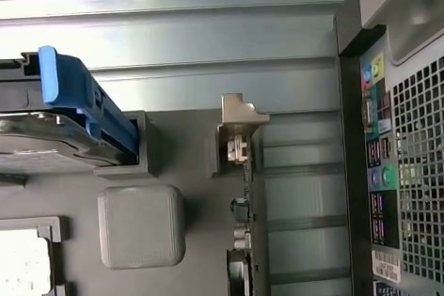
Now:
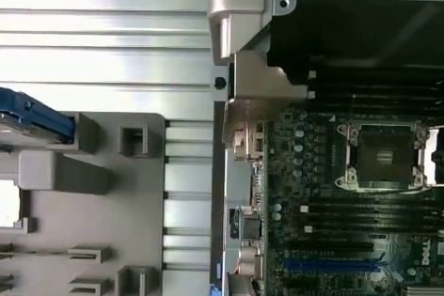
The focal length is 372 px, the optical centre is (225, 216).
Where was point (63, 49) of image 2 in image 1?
[94, 21]
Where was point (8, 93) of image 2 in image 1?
[77, 69]
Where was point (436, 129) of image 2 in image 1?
out of view
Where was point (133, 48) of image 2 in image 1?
[202, 13]
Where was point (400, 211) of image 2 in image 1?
out of view
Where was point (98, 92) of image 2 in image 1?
[154, 83]
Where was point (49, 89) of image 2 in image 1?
hidden
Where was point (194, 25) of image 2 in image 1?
out of view
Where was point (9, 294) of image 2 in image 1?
out of view
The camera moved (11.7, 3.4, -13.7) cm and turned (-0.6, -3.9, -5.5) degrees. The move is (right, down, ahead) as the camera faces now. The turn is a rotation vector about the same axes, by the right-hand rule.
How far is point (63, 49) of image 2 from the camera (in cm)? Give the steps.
Match in image 1: (94, 21)
Lens distortion: small
Corrected for the turn = (94, 21) rotated by (0.6, 3.9, 5.5) degrees = (140, 10)
Disparity in x = 140 - 63 = 77 px
Pixels from centre = 140 - 225 = -85 px
Depth = (focal length × move right - pixels from centre × move ahead) / disparity = (372 × 11.7 - (-85) × (-13.7)) / 77 = (4352.4 - 1164.5) / 77 = 3187.9 / 77 = 41.4 cm
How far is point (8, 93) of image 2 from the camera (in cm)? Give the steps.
Match in image 1: (77, 69)
Lens distortion: small
Corrected for the turn = (77, 69) rotated by (0.6, 3.9, 5.5) degrees = (120, 56)
Disparity in x = 120 - 8 = 112 px
Pixels from centre = 120 - 225 = -105 px
Depth = (focal length × move right - pixels from centre × move ahead) / disparity = (372 × 11.7 - (-105) × (-13.7)) / 112 = (4352.4 - 1438.5) / 112 = 2913.9 / 112 = 26.0 cm
